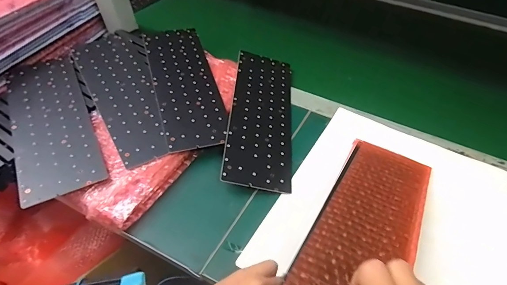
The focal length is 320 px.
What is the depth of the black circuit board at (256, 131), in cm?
48.8
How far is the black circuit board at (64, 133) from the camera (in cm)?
44.2
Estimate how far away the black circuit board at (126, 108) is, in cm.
48.4
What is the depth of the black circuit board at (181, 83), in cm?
50.3
